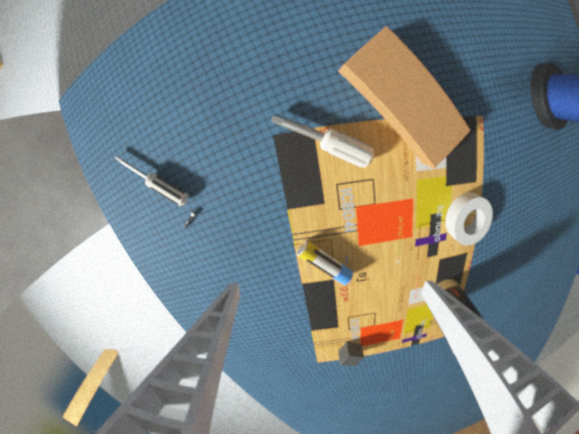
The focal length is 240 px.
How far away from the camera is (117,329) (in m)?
1.75

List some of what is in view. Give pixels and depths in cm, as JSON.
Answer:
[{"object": "bolt", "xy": [190, 219], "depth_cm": 24.8}, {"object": "screwdriver", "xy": [333, 142], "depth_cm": 19.7}, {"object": "box", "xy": [406, 97], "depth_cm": 17.0}, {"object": "block", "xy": [351, 353], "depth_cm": 29.8}, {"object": "battery", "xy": [325, 262], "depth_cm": 24.6}]

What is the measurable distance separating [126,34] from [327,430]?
2.957ft

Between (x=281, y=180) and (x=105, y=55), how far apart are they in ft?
0.85

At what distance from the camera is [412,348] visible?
1.080 ft

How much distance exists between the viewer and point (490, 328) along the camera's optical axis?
75 millimetres

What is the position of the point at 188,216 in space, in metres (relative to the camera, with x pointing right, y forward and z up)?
(-0.110, 0.253, 0.000)

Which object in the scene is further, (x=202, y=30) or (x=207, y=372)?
(x=202, y=30)

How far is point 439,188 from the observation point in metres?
0.23

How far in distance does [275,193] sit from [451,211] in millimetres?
193

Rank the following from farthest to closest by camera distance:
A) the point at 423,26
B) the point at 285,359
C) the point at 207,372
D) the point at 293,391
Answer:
the point at 293,391, the point at 285,359, the point at 423,26, the point at 207,372

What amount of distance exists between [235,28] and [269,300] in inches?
11.94

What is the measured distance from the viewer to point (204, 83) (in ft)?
0.65

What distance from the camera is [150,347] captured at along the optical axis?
5.882 feet

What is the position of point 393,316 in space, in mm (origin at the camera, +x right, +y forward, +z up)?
(144, 298, -138)

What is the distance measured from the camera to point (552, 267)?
0.865ft

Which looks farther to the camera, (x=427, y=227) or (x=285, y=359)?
(x=285, y=359)

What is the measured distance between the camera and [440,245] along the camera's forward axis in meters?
0.25
